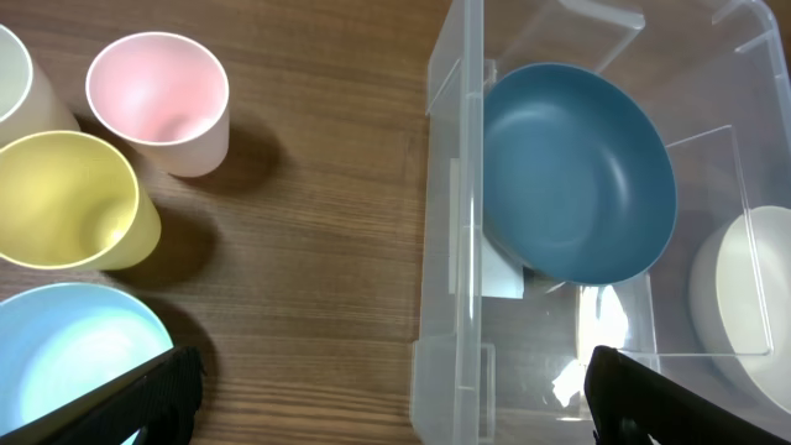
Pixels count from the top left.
Which vertical image direction gets the gripper lined up with the container at (687, 53)?
Up.

Which side of the image would the yellow cup at (80, 224) move toward on its way to the container at (687, 53), the left or the right?
Right.

Which is it in the photo: is the white bowl at (734, 326) to the left or to the right of the pink cup at (157, 88)?
Right.

Toward the container at (687, 53), does the yellow cup at (80, 224) need to move up or down in the image?
Up.

Will the fingertips go beyond the pink cup at (157, 88) if the gripper is pushed forward 50 centimetres? True or false?
True.

Is the gripper's fingertip position short of the yellow cup at (80, 224) after moving 35 centimetres forward? True or false?
False.

